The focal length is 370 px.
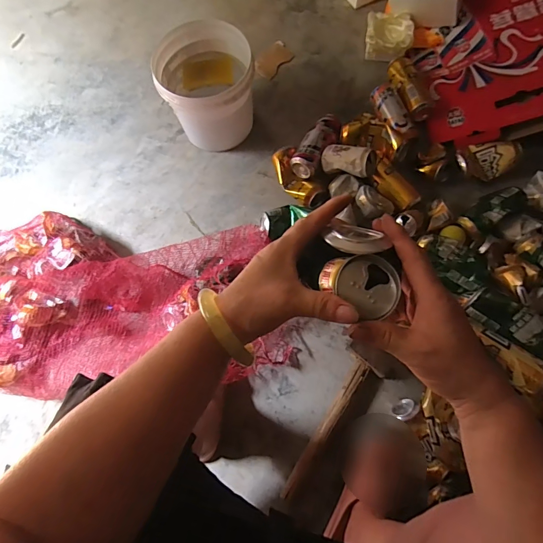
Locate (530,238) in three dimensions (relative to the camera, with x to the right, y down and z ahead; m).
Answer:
(0.547, -0.069, 0.784)

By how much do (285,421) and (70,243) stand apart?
0.617m

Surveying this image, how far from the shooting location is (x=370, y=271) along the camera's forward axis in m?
0.294

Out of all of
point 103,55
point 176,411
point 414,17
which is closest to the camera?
point 176,411

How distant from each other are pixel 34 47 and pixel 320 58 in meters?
0.908

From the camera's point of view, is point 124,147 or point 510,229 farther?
point 124,147

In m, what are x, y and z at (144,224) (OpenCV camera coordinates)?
(-0.324, -0.120, 0.945)

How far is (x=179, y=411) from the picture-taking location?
297mm

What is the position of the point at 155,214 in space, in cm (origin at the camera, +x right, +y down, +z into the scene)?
(-29.8, -14.7, 95.3)

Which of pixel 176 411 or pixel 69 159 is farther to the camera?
pixel 69 159

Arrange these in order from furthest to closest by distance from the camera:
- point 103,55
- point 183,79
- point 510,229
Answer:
point 103,55 → point 183,79 → point 510,229

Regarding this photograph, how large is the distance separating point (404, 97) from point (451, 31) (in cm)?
28.7

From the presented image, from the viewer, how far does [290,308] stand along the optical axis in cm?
28.2

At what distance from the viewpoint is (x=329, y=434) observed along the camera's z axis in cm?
72.8

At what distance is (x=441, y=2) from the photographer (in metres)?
1.001

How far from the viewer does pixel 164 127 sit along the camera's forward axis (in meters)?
1.039

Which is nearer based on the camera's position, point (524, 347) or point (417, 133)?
point (524, 347)

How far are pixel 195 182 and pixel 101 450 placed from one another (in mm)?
792

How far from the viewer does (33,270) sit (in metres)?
0.849

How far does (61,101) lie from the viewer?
43.39 inches

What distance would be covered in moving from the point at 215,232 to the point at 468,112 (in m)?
0.710

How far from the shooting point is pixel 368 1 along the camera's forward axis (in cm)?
112.8

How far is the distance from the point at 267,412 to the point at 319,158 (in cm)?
59.0
